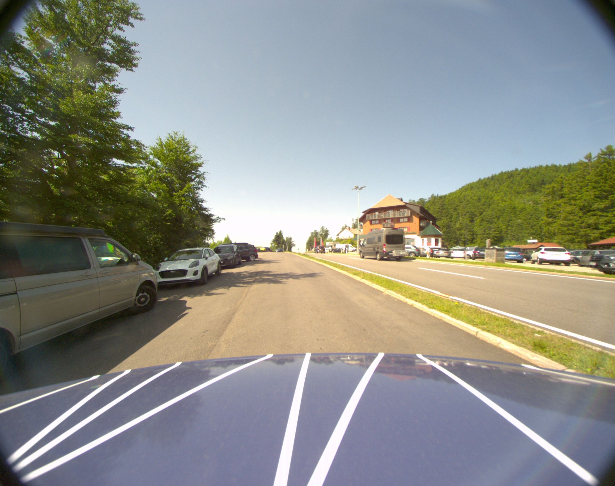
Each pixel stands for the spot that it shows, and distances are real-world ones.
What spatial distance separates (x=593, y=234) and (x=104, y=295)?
63.0m

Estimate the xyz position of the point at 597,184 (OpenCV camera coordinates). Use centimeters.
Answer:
(5374, -1129, 4017)

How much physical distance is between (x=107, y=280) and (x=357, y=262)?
16149 mm

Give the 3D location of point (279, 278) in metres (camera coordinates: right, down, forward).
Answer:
(-1.35, 1.56, 10.06)

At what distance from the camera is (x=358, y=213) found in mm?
34005

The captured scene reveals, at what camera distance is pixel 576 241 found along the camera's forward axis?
40720 millimetres

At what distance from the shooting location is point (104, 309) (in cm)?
416

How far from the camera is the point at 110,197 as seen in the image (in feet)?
28.6

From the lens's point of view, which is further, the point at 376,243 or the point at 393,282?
the point at 376,243

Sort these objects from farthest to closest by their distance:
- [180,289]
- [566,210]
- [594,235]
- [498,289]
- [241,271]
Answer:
1. [566,210]
2. [594,235]
3. [241,271]
4. [180,289]
5. [498,289]

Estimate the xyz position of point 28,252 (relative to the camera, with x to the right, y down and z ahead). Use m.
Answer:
(-4.05, 0.10, 3.12)

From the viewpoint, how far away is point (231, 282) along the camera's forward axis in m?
9.66

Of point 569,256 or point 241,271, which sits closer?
point 241,271

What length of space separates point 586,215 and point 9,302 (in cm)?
6422

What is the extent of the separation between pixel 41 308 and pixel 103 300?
1.06 meters

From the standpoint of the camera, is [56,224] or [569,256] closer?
[56,224]

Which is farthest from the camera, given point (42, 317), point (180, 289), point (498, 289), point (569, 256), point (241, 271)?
point (569, 256)

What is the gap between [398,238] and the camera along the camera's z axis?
55.5 ft

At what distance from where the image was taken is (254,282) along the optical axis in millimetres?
9245

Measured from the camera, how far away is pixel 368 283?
7743mm

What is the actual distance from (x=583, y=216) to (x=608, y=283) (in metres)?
52.7

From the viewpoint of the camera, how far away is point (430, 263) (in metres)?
16.2

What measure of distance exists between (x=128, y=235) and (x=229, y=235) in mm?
50895
